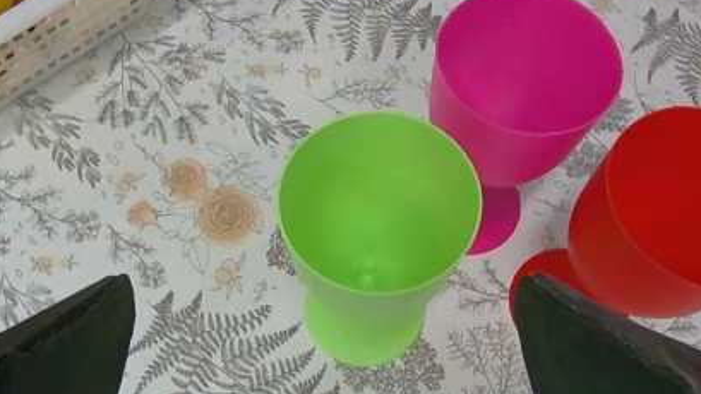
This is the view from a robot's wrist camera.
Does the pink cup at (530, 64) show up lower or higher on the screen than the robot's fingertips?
higher

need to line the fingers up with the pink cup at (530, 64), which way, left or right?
right

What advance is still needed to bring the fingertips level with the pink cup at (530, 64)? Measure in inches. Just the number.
8.0

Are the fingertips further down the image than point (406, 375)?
no

